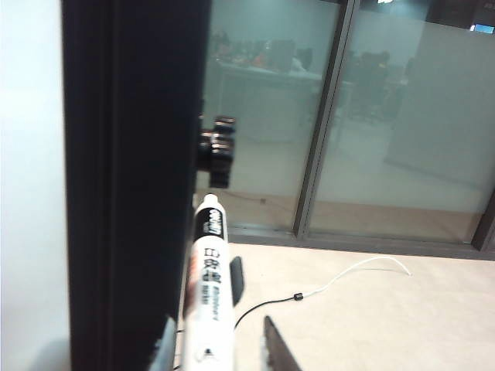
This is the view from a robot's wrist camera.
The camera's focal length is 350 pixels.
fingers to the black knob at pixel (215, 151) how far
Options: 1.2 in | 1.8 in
1.8 in
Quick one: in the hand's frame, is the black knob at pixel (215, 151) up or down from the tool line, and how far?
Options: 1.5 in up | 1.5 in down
1.5 in up
